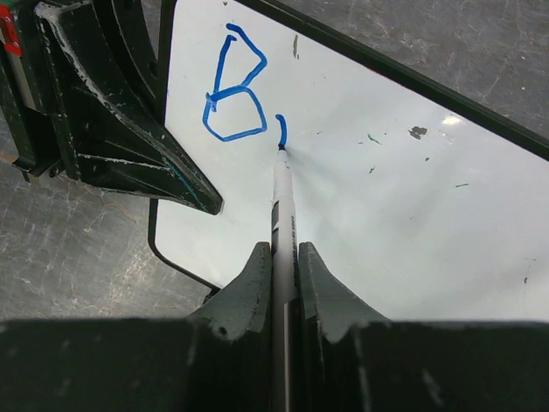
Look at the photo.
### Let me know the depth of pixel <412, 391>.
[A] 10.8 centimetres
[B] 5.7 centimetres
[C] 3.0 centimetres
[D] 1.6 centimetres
C

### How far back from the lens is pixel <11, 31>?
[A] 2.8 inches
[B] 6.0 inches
B

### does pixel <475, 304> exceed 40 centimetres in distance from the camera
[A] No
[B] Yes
A

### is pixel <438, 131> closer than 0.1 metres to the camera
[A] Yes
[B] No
B

